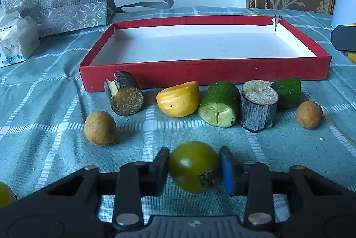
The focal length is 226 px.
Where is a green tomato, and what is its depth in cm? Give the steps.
Location: (194, 166)
Edges: (194, 140), (194, 193)
Size in the image = 193 − 140 = 53 px
Physical size ≈ 3.2 cm
Distance = focal length × physical size ÷ size in the image = 226 × 3.2 ÷ 53 = 13.6 cm
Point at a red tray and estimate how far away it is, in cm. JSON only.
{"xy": [206, 72], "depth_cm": 24.5}
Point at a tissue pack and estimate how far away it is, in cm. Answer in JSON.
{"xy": [5, 45], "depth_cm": 30.7}
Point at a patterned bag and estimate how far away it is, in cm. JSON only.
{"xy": [67, 5], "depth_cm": 42.8}
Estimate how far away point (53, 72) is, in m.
0.29
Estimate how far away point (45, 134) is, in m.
0.19
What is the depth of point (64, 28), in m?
0.43
